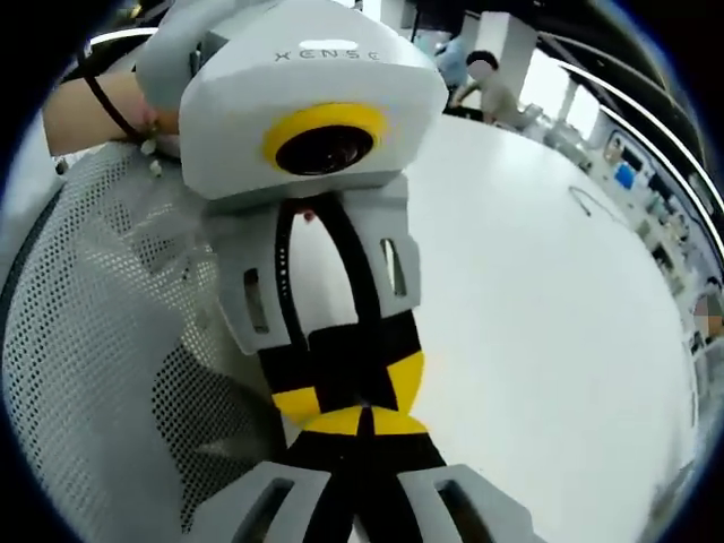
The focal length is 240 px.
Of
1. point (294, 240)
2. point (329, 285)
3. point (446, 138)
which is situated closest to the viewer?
point (329, 285)

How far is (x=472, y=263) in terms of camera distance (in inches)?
8.34

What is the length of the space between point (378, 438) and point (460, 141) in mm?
549

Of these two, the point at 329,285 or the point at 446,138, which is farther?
the point at 446,138

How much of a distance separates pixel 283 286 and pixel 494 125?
7.103 ft

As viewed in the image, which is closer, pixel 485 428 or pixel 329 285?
pixel 485 428

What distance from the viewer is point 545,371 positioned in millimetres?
153

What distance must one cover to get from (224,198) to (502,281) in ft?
0.749

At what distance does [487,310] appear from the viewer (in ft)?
0.602

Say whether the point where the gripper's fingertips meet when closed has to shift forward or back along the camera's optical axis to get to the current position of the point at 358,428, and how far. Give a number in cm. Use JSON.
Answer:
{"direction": "back", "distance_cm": 4.5}

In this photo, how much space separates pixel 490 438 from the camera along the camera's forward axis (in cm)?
12.6

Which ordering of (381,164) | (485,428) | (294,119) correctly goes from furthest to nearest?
(485,428)
(381,164)
(294,119)

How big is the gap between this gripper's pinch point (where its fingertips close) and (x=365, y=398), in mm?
12

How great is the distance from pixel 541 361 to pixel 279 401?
0.202 m

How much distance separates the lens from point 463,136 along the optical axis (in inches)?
17.57

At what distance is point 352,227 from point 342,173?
29 millimetres

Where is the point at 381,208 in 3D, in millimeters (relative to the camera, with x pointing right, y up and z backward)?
(8, 36, -98)

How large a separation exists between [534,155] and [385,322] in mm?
768

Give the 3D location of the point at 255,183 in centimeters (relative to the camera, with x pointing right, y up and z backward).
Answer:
(-3.2, 3.2, -6.1)

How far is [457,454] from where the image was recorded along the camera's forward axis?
0.121 metres

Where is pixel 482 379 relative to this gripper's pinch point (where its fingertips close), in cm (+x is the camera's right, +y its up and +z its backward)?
(7.5, -0.8, -2.3)

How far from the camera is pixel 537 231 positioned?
0.259 metres

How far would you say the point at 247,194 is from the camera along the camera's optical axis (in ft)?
0.233

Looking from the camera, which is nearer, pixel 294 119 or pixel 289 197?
pixel 294 119

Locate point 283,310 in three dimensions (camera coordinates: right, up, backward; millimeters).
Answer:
(-33, -8, -96)

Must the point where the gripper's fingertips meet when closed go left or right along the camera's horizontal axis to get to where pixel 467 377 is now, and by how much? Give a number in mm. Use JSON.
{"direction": "right", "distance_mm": 63}

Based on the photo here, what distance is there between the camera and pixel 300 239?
0.693ft
